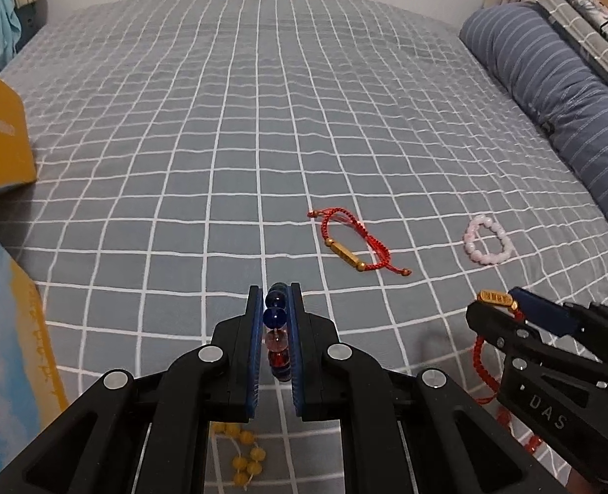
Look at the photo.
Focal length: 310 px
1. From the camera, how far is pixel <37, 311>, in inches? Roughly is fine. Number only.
7
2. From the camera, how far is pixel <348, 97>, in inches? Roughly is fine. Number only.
18
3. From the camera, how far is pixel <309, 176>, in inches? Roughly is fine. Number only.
13
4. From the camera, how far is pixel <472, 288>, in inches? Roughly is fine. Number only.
10
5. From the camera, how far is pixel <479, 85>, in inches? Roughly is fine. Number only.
25
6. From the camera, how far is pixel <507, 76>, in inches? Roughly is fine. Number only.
24
